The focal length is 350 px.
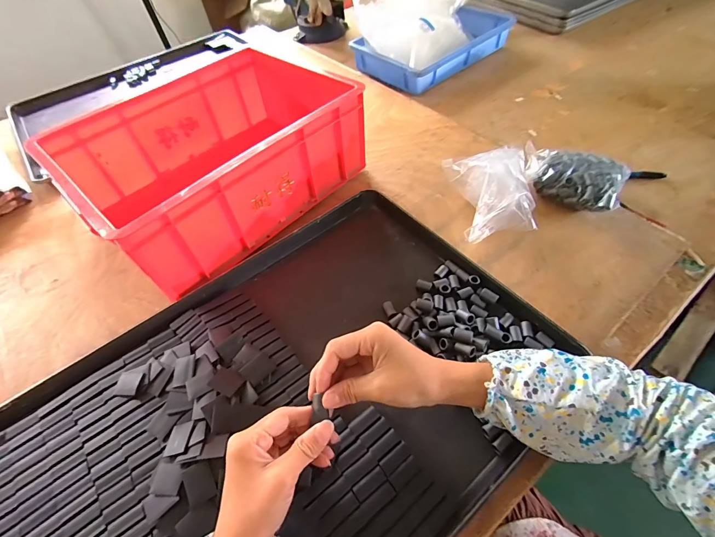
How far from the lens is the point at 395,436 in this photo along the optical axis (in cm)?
36.0

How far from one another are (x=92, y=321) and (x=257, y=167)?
31.6cm

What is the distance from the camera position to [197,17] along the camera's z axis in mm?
2157

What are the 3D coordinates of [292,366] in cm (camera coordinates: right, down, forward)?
(-7.7, 11.5, 41.2)

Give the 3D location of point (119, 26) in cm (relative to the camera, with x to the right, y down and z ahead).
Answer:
(-125.5, -127.8, 185.1)

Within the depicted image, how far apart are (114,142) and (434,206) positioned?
525mm

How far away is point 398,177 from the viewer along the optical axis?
614mm

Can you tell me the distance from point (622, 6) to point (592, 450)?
1.276 metres

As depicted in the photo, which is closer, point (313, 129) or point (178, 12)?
point (313, 129)

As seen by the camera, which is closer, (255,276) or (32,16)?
(255,276)

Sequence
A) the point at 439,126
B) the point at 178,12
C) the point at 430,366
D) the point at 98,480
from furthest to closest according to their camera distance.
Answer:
1. the point at 178,12
2. the point at 439,126
3. the point at 98,480
4. the point at 430,366

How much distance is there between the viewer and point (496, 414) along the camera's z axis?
313mm

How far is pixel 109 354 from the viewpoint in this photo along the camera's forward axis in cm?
43.5

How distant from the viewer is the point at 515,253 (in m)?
0.497

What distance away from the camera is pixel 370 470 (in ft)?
1.123

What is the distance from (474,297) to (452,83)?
606 millimetres

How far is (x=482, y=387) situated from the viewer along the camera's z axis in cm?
30.6

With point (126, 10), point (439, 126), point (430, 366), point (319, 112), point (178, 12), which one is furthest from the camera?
point (178, 12)

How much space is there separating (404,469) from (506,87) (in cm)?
79.5

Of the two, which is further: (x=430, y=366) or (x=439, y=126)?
(x=439, y=126)

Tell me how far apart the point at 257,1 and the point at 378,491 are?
2.410 meters

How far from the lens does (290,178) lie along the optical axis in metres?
0.517

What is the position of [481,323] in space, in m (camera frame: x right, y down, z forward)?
(0.152, 0.067, 0.429)
